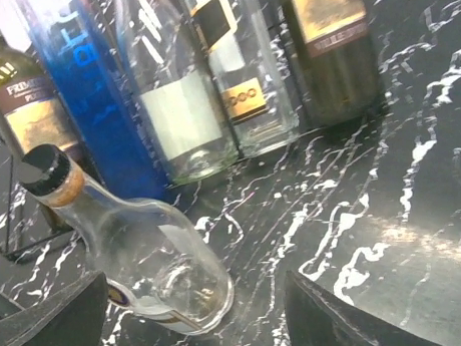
How far does the blue bottle at pixel 69,42 sit from the gripper fingertips? Round it.
Answer:
0.34 m
